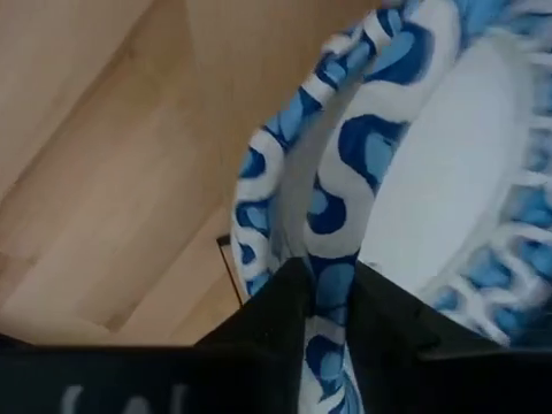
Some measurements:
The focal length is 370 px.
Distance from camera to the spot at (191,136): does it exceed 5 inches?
Yes
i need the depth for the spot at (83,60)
About 10.8 inches
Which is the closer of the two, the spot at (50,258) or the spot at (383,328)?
The spot at (383,328)
